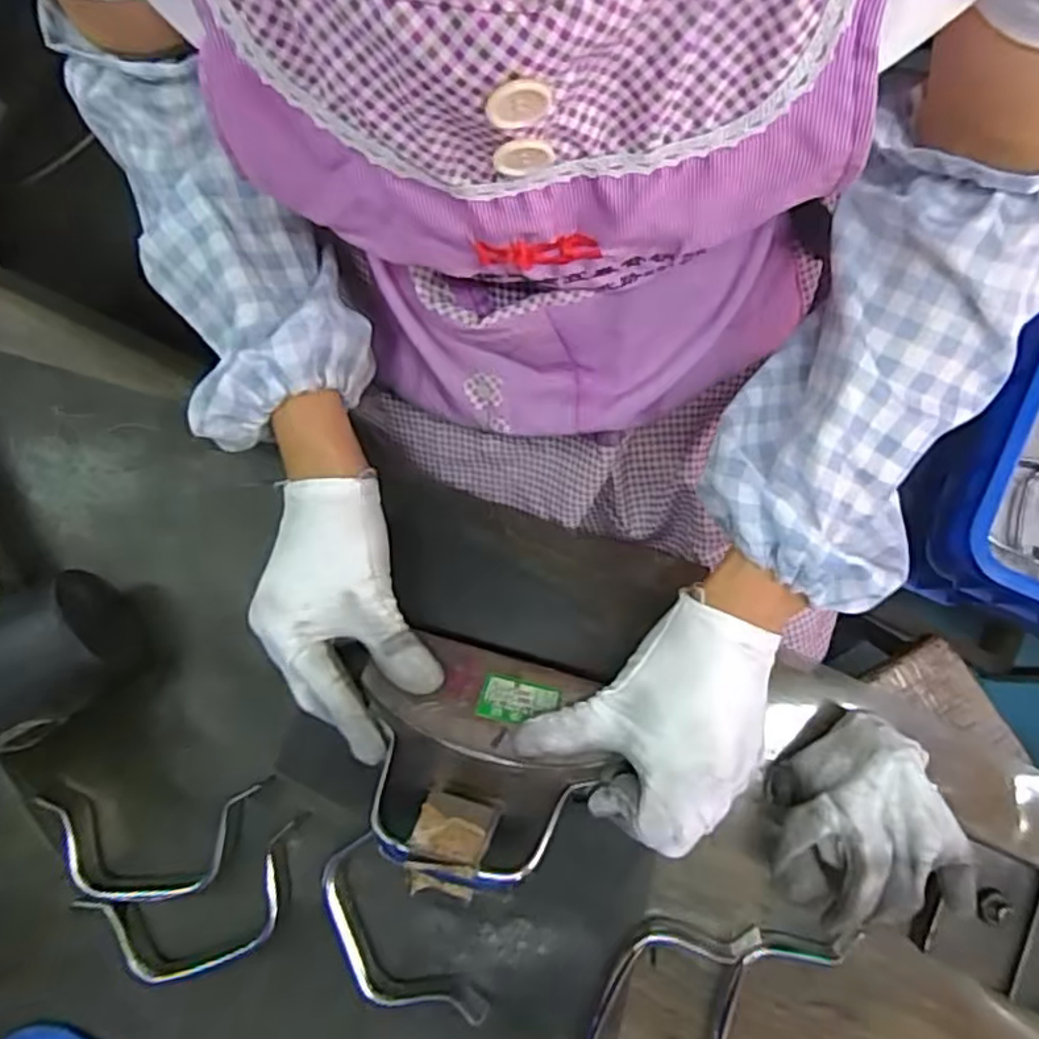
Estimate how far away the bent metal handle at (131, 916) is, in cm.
39.8
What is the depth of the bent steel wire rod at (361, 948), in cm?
39.7
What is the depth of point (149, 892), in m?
0.401
